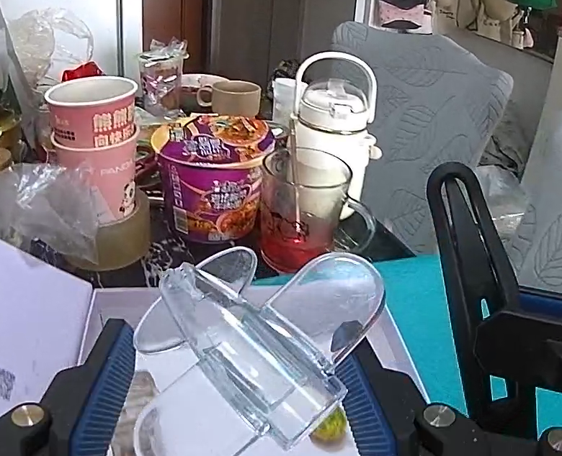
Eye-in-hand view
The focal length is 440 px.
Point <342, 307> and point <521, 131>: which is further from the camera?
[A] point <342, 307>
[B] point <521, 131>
B

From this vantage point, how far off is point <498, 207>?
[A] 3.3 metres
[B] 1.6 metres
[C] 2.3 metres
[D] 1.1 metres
B

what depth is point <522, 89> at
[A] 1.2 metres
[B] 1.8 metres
B

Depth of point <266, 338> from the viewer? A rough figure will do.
0.1 metres.

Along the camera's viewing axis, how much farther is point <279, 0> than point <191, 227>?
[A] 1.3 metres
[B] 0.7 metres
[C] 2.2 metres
C

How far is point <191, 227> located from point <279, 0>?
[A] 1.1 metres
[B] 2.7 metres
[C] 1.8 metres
B

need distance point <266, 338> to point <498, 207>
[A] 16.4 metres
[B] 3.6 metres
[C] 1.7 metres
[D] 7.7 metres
C

